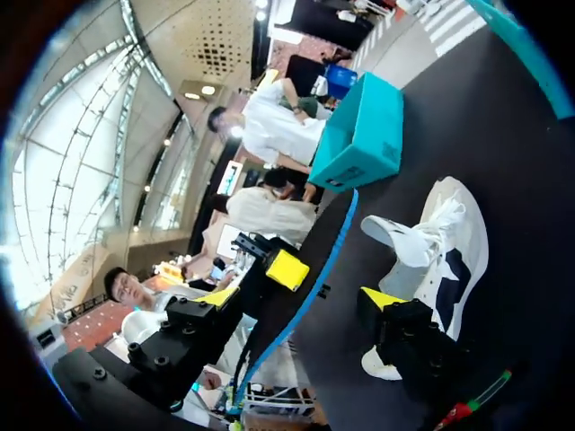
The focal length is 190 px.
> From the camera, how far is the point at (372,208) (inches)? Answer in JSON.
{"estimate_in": 19.2}
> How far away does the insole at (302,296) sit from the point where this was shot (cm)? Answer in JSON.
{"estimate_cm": 11.5}
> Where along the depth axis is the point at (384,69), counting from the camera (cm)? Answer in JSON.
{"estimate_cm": 225.1}
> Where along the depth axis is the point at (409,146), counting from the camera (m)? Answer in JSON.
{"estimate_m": 0.384}
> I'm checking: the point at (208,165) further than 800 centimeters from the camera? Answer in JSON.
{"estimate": false}
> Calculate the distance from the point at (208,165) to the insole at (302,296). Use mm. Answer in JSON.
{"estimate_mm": 7358}
